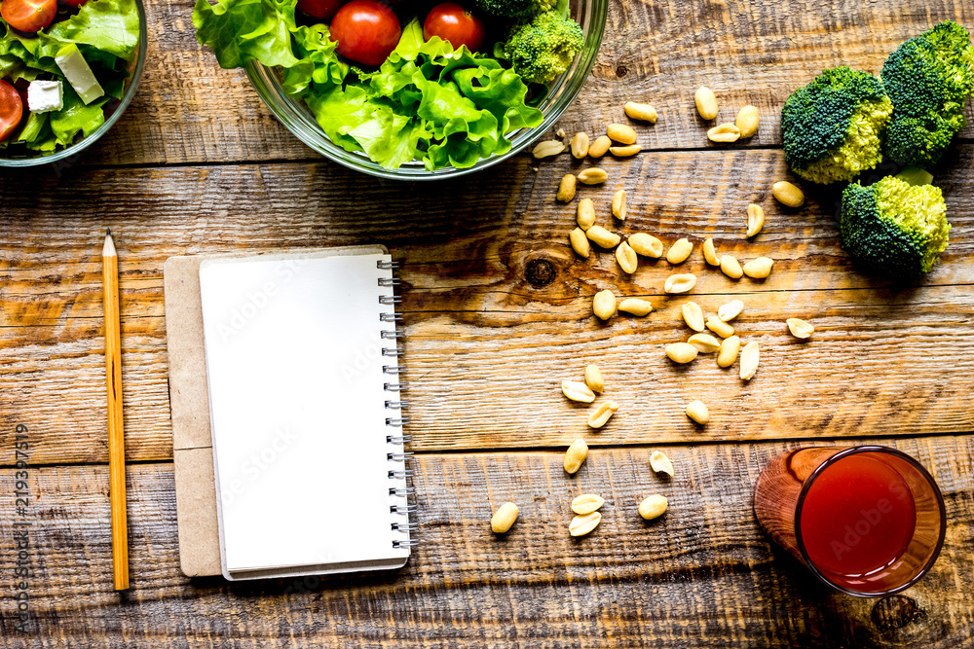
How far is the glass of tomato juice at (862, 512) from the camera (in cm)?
79.8
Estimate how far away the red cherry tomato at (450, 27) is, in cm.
77.9
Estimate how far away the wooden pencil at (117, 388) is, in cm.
82.5
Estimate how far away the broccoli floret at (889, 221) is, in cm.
81.2
